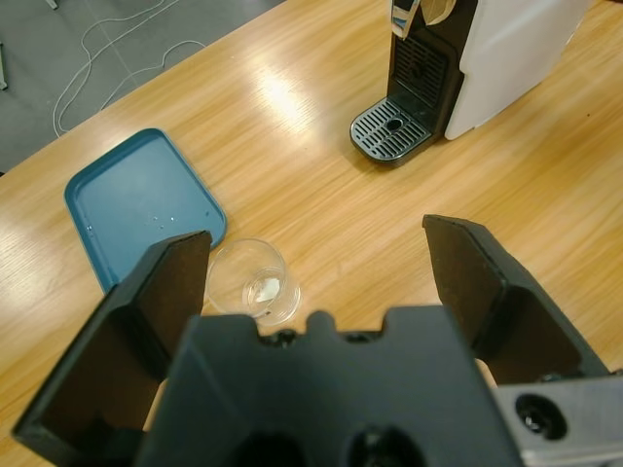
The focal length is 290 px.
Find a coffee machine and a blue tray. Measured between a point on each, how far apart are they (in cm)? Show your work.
Coffee machine: pixel (459, 68), depth: about 26.5 cm
Blue tray: pixel (139, 197), depth: about 39.9 cm
Gap across the image: about 38.8 cm
Depth gap = 39.9 - 26.5 = 13.4 cm
Total distance = sqrt(gap across the image^2 + depth gap^2) = sqrt(38.8^2 + 13.4^2) = 41.0 cm
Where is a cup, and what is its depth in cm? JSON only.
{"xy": [249, 281], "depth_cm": 33.6}
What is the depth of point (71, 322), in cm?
34.7
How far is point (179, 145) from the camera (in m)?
0.426
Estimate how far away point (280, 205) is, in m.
0.367
